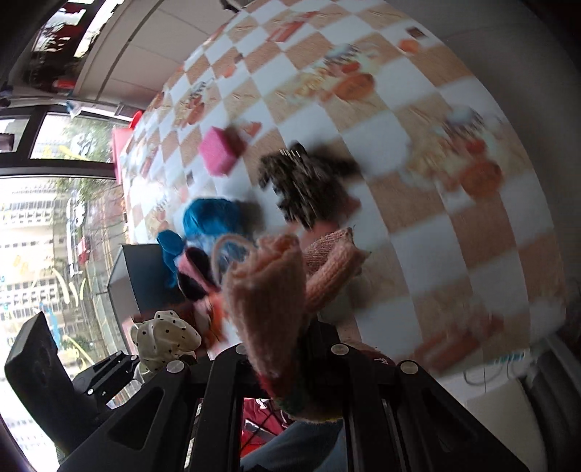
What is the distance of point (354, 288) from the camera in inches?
9.14

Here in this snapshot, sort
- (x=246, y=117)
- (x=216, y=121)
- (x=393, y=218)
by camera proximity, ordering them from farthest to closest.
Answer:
1. (x=216, y=121)
2. (x=246, y=117)
3. (x=393, y=218)

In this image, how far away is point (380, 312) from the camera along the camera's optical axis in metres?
0.218

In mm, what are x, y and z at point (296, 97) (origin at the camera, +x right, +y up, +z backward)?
(5, 198, -246)

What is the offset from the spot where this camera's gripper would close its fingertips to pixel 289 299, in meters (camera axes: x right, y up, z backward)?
(-0.002, 0.020, 0.057)

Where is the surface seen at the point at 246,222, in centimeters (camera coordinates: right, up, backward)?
(-6.3, 3.5, -29.7)

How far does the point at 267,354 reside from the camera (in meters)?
0.066

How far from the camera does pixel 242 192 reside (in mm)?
297

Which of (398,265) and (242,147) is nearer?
(398,265)

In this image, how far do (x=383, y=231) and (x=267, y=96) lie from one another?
24.5cm

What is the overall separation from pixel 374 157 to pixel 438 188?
0.074m

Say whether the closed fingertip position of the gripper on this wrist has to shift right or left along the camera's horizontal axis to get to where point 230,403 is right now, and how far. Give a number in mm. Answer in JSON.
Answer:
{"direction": "left", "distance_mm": 19}

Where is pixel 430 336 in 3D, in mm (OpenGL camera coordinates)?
(144, -92, -188)

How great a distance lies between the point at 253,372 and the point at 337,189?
20.5 cm

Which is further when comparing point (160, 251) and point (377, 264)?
point (160, 251)

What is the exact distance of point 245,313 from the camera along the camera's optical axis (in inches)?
2.48

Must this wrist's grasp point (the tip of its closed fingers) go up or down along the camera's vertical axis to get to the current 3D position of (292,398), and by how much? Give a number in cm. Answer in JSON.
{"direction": "down", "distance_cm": 1.8}

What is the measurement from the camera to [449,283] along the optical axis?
0.181 meters

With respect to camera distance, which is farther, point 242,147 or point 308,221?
point 242,147

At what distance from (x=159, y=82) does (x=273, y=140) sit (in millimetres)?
1633

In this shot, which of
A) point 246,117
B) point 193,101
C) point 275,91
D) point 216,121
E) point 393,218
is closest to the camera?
point 393,218

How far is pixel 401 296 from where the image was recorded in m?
0.207

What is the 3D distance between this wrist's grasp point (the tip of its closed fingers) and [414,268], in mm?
140

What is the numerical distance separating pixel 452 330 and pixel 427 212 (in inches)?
4.92

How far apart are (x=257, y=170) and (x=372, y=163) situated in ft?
0.488

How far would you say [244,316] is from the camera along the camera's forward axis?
6.3 cm

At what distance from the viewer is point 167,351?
128mm
